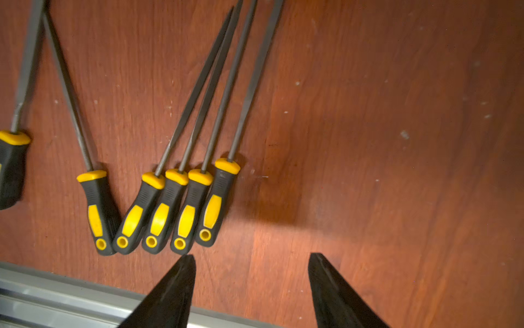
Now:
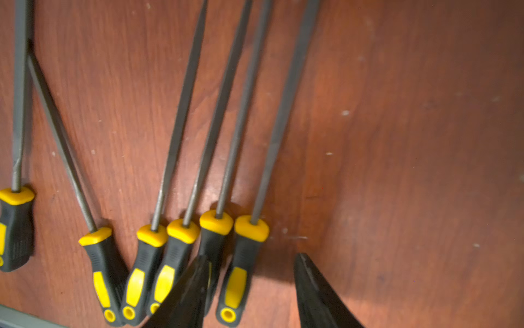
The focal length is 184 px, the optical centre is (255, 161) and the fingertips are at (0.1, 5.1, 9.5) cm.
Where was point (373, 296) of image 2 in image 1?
[312, 221]
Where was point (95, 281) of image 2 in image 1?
[90, 213]
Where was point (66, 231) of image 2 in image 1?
[59, 175]
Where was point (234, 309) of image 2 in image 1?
[210, 229]
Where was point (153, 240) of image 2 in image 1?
[155, 183]
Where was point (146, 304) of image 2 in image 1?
[140, 236]
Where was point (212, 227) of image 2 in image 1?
[198, 179]
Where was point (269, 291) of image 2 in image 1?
[238, 223]
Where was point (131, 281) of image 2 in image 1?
[130, 215]
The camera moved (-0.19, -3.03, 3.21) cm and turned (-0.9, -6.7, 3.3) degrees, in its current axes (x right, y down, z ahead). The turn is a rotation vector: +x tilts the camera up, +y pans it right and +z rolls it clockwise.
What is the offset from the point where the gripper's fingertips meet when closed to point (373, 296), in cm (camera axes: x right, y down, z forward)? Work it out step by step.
Same point in image 1: (312, 221)
Lens distortion: small
Corrected for the turn = (312, 221) rotated by (0.9, 6.7, -3.3) degrees = (340, 216)
Shift in y = 216 - 296 = -80 px
Pixels from centre = 216 - 161 = 55 px
Depth = (focal length * move down - pixels from centre * move ahead) / shift = (184 * (-3.03) - 55 * 3.21) / (-80) = (-557.52 - 176.55) / (-80) = -734.07 / (-80) = 9.2 cm
Right of the camera: about 5.9 cm
Down from the camera: about 6.3 cm
From the fingertips = (right, down, depth) - fingertips = (5.9, 6.3, 9.2) - (0.1, 5.1, 9.5) = (5.8, 1.2, -0.3) cm
Between the fingers? no
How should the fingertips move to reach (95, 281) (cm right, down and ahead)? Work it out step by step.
Same point in image 1: (90, 213)
Lens distortion: small
Corrected for the turn = (90, 213) rotated by (0.9, 6.7, -3.3) degrees = (129, 213)
Shift in y = 213 - 281 = -68 px
Pixels from centre = 213 - 161 = 52 px
Depth = (focal length * move down - pixels from centre * move ahead) / shift = (184 * (-3.03) - 52 * 3.21) / (-68) = (-557.52 - 166.92) / (-68) = -724.44 / (-68) = 10.7 cm
Right of the camera: about -9.3 cm
Down from the camera: about 6.5 cm
From the fingertips = (right, down, depth) - fingertips = (-9.3, 6.5, 10.7) - (0.1, 5.1, 9.5) = (-9.4, 1.4, 1.2) cm
Between the fingers? no
